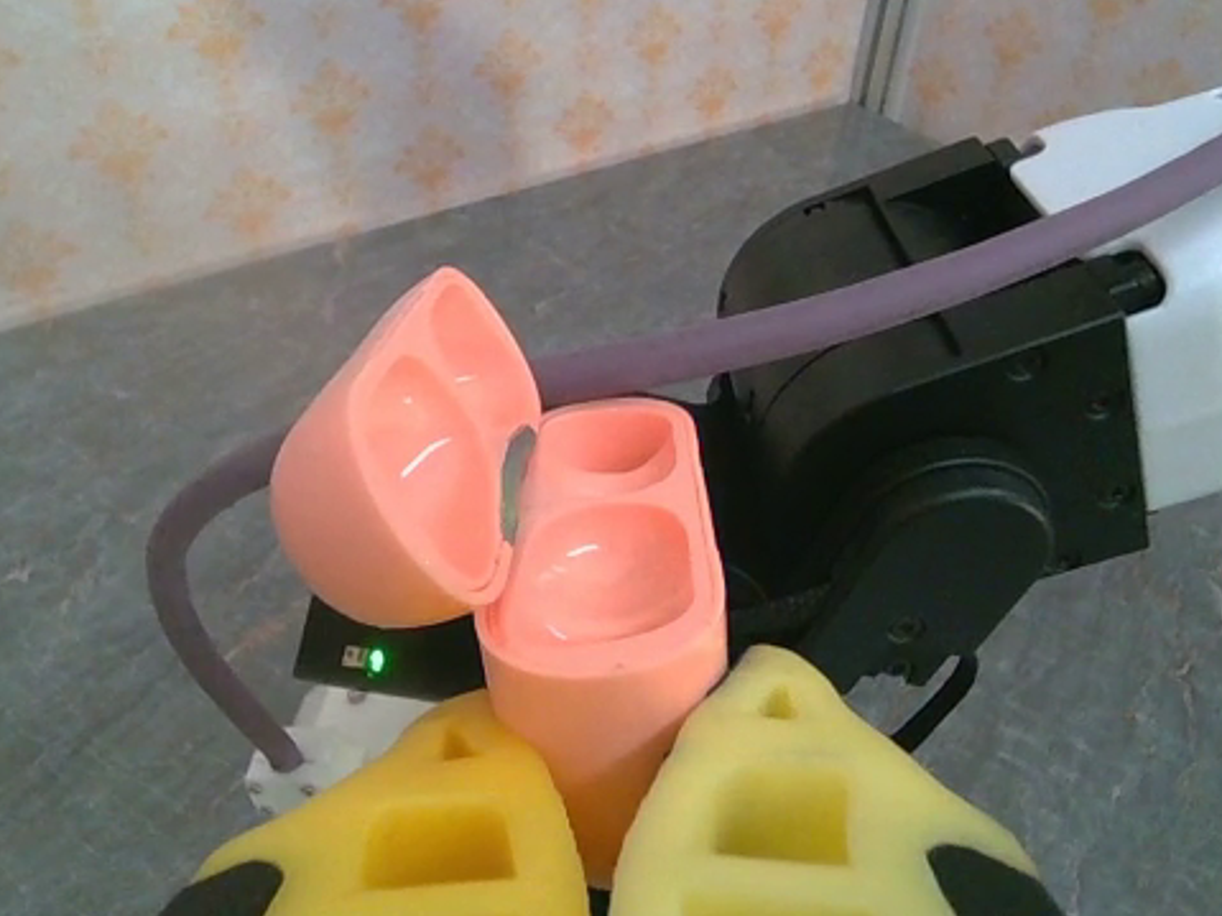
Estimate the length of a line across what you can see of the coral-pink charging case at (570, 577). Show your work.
Actual size ≈ 3.9 cm
Edges: (356, 353), (693, 705)
Size in the image = sqrt((693 - 356)^2 + (705 - 353)^2) = 487 px
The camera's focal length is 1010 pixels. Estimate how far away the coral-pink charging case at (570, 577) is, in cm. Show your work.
Depth = focal length * actual size / size in the image = 1010 * 3.9 / 487 = 8.1 cm
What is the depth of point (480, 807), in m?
0.069
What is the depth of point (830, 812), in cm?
6.8
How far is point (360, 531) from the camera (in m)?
0.072
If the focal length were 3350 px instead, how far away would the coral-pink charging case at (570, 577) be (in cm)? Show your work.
Depth = focal length * actual size / size in the image = 3350 * 3.9 / 487 = 26.8 cm
